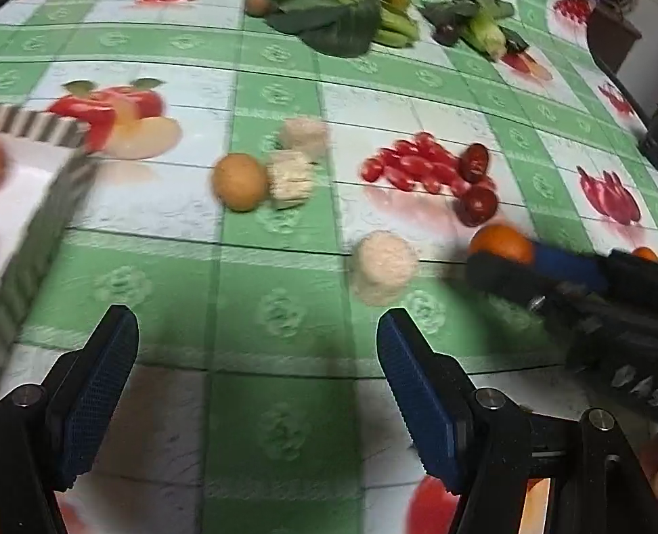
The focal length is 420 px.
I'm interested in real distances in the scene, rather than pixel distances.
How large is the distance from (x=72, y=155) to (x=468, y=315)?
0.199 meters

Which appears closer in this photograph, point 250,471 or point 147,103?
point 250,471

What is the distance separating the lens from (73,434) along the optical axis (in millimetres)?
64

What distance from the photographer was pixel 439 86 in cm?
31.1

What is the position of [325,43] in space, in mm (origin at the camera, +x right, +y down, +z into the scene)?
(2, -173, 294)

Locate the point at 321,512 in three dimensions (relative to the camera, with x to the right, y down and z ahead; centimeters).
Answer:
(0.1, 9.1, 13.6)

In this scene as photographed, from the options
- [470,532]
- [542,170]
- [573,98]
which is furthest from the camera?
[573,98]

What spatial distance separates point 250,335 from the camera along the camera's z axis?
16.7 centimetres

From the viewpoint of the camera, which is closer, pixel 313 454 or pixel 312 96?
pixel 313 454

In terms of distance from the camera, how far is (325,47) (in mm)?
294

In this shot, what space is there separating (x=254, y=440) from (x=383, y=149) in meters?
0.182

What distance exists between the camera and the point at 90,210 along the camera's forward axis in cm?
17.5

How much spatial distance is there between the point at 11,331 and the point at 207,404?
0.082m

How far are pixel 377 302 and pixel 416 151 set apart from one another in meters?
0.116

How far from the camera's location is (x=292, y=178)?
18.6cm

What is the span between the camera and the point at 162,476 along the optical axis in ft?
0.417

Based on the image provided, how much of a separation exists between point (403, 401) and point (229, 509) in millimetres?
79

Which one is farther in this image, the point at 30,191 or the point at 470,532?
the point at 30,191

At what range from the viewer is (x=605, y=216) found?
287 mm

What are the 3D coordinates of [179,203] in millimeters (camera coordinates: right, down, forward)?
(-72, -30, 191)

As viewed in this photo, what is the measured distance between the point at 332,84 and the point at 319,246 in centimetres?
13.7

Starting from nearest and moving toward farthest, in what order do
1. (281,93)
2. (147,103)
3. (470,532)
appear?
(470,532)
(147,103)
(281,93)

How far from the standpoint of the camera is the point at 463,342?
0.631 ft
